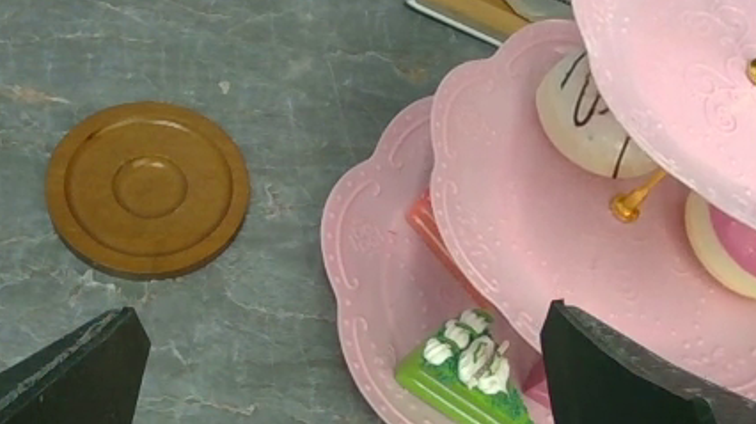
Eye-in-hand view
### If the photo were flipped vertically, which side would the white iced donut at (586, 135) be on, right or left?
(A) right
(B) left
A

### Which direction, right or left, do you sweep the white iced donut to get it farther from the gripper, as the camera sees it?
(A) left
(B) right
B

